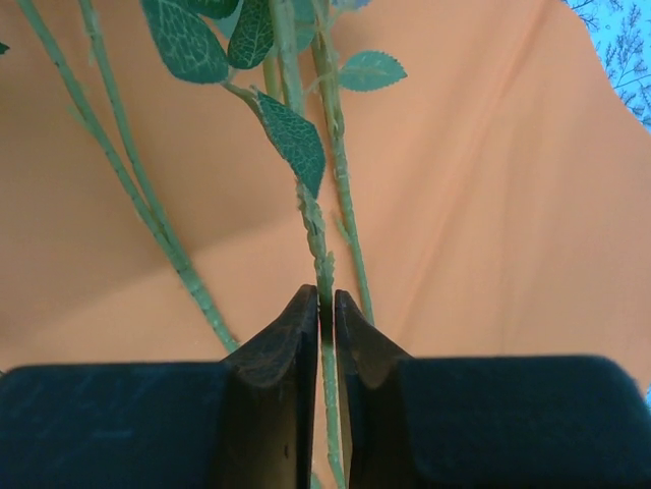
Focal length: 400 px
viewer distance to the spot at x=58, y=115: 14.1 centimeters
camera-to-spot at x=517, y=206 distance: 25.5 centimeters
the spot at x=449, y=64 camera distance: 21.9 centimeters
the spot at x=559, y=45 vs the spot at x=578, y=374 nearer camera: the spot at x=578, y=374
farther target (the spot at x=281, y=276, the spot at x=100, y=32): the spot at x=281, y=276
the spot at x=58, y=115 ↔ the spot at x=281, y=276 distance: 10.7 centimeters
